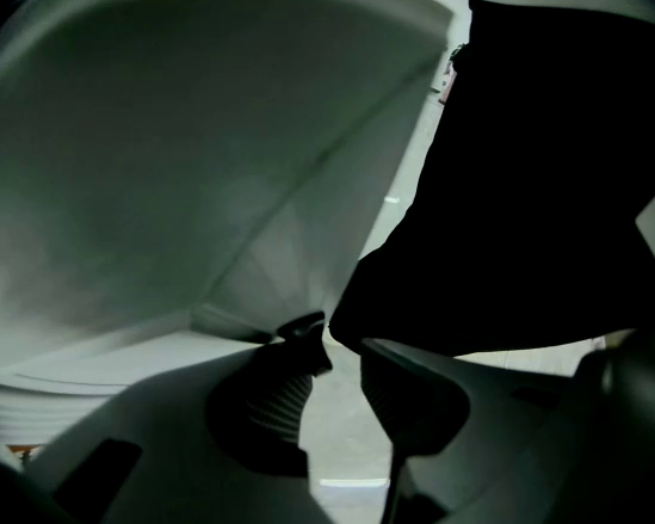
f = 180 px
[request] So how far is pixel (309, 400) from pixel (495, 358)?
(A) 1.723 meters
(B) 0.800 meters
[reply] B
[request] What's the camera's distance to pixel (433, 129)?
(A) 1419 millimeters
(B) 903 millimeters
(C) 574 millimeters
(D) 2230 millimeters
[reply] A
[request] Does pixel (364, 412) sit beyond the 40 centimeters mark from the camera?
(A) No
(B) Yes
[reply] B
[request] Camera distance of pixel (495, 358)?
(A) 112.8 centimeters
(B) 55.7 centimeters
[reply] B
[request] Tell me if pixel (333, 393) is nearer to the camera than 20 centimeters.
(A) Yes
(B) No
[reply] B
